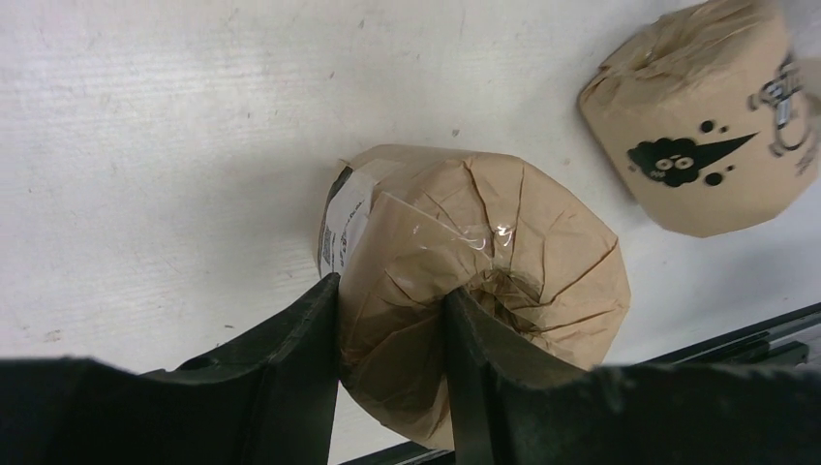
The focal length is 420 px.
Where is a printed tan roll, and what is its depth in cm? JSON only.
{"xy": [471, 223], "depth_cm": 12.1}
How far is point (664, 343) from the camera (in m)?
0.391
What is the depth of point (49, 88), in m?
0.199
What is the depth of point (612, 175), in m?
0.326
